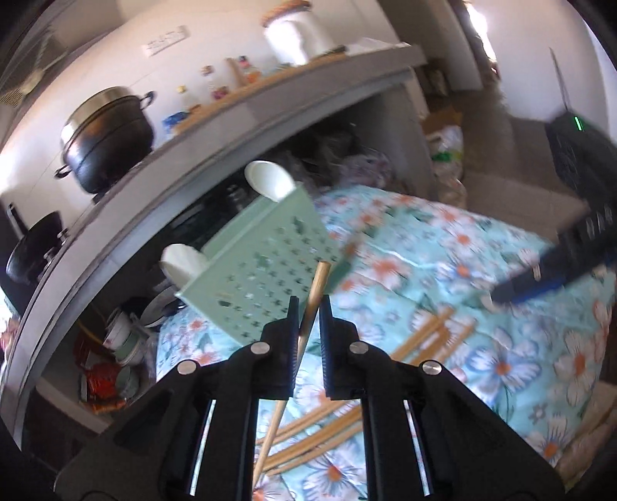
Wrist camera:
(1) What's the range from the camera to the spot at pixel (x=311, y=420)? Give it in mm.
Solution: 185 millimetres.
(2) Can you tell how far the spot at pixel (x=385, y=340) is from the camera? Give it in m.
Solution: 0.219 metres.
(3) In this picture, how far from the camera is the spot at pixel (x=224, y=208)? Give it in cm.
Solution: 88.8 centimetres.
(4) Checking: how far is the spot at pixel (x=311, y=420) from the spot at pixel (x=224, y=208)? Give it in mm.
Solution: 842 millimetres.
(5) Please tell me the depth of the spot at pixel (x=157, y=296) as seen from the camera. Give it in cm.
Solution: 71.7 centimetres.
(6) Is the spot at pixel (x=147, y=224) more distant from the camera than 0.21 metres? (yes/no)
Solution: Yes.
